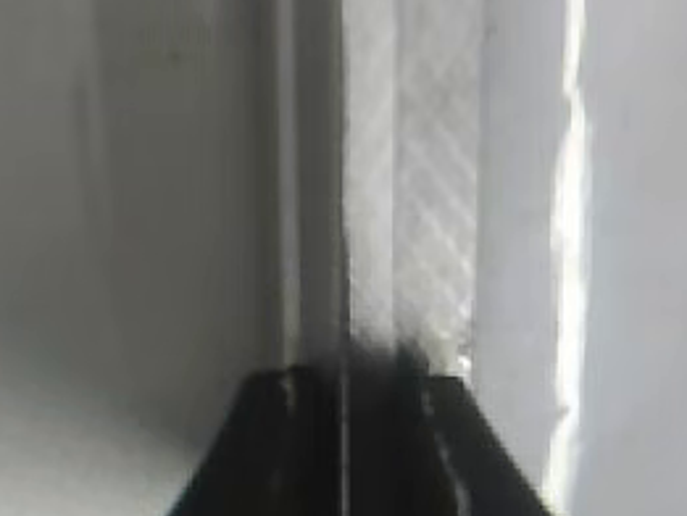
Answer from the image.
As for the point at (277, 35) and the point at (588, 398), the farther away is the point at (588, 398).
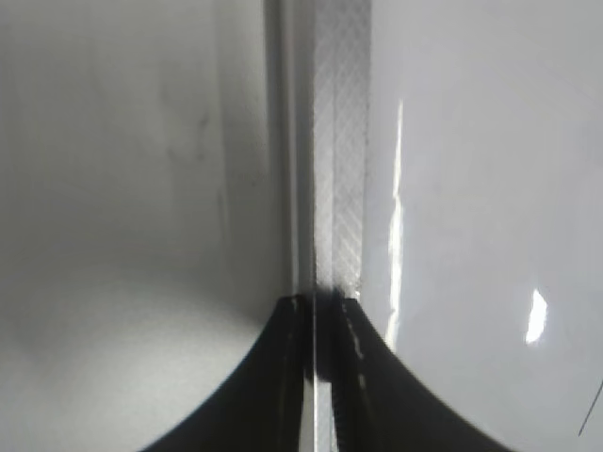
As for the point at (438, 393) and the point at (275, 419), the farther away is the point at (438, 393).
